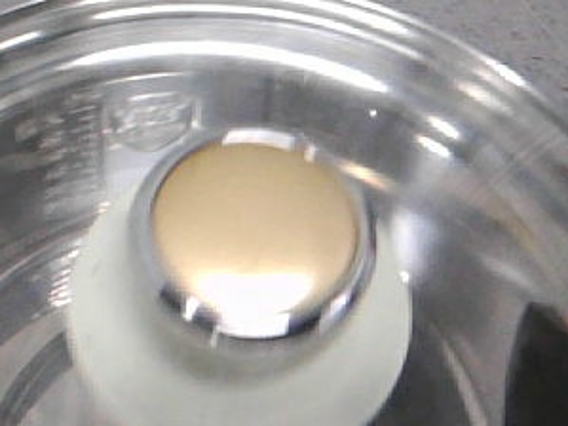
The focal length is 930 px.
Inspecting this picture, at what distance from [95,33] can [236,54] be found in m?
0.04

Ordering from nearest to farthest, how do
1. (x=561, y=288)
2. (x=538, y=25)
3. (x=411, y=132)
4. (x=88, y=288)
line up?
1. (x=88, y=288)
2. (x=561, y=288)
3. (x=411, y=132)
4. (x=538, y=25)

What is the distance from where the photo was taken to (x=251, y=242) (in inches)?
6.46

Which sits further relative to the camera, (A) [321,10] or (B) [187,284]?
(A) [321,10]

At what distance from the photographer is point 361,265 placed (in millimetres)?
166

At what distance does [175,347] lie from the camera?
0.552ft

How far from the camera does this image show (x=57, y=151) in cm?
28.5

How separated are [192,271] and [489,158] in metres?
0.14

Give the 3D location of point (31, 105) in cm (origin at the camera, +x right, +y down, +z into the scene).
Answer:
(-7.4, -3.1, 26.9)

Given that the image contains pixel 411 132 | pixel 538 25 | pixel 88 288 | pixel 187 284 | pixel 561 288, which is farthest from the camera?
pixel 538 25

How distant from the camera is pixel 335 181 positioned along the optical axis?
0.17 meters

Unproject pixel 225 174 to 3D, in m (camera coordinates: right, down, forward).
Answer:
(-0.011, -0.007, 0.172)

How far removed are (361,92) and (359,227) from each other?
4.57 inches

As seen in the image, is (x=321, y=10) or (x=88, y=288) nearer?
(x=88, y=288)

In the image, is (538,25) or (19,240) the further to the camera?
(538,25)

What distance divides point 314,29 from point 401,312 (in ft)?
0.38

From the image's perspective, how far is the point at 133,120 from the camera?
28.6cm

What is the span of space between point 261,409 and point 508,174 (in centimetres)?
13.0

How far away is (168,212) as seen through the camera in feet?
0.55

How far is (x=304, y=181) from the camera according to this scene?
0.17 m

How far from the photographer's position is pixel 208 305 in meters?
0.16

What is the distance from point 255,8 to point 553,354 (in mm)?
194

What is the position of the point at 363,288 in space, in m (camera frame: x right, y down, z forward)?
(0.014, 0.013, 0.167)
